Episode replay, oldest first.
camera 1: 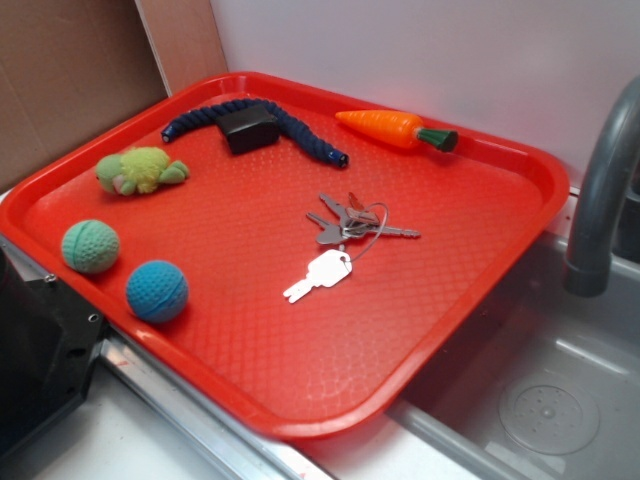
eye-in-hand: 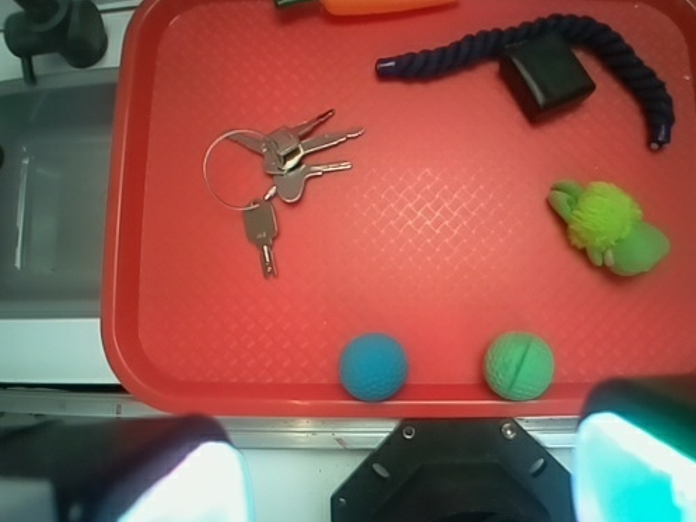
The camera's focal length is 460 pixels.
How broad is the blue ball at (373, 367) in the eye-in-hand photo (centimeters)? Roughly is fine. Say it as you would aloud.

Four centimetres.

